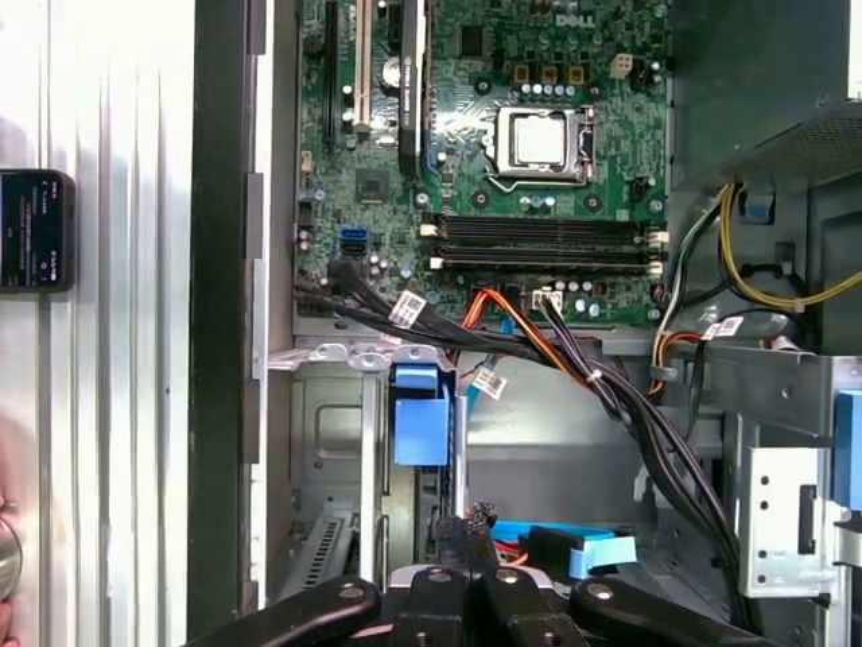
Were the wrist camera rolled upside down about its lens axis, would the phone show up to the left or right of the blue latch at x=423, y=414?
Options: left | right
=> right
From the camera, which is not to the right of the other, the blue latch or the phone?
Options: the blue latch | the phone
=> the phone
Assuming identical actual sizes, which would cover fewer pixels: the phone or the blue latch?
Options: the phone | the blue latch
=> the phone
